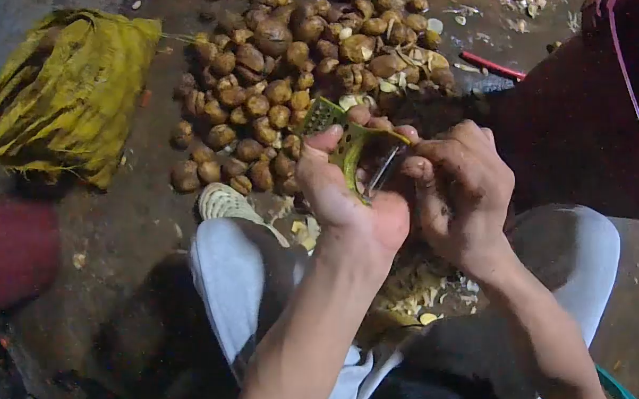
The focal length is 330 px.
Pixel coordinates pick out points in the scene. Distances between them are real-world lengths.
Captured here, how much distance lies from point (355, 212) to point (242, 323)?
18.1 centimetres

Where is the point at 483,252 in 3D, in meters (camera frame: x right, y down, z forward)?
(0.122, 0.038, 0.220)

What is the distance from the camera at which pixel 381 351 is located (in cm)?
44.7

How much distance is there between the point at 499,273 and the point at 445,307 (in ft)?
2.085

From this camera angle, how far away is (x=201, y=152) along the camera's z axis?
0.822 metres

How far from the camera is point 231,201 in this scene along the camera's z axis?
783 mm

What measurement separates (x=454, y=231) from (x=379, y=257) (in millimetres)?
58

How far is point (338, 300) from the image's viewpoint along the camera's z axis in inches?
9.34

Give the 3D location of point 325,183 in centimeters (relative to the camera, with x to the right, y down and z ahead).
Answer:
(0.4, -1.1, 22.6)

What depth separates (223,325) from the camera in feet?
1.024

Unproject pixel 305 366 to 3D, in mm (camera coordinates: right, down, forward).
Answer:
(-15, 142, 254)

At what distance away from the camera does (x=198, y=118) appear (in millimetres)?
819

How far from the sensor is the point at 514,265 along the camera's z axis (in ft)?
0.808

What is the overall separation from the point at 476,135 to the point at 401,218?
84 mm

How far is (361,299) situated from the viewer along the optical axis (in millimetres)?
246

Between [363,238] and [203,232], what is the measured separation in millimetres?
187

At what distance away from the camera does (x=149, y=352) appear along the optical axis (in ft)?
2.862
